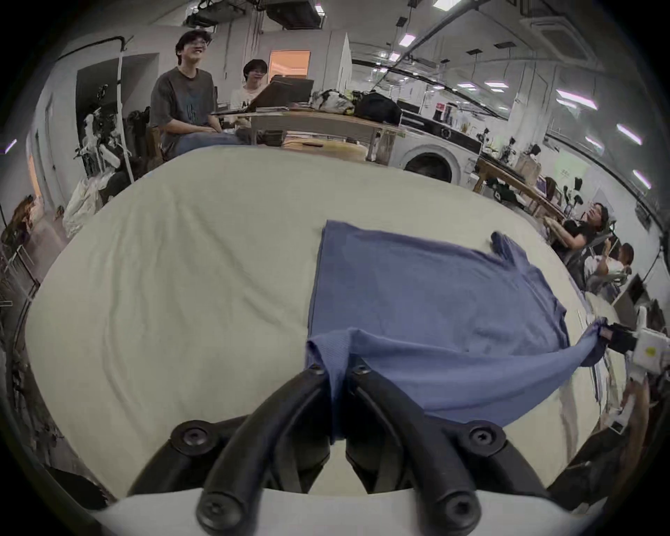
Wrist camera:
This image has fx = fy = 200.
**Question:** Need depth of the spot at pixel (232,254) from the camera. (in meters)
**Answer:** 0.283 meters.

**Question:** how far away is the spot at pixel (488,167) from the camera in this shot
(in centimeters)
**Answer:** 95.8 centimeters.

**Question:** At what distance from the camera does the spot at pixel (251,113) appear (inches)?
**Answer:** 28.0 inches.

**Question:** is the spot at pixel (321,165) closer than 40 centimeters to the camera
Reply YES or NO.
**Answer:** NO.

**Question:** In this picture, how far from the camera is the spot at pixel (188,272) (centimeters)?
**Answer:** 24.5 centimeters.

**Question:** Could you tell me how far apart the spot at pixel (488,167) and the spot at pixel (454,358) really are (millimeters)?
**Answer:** 1414 millimeters.

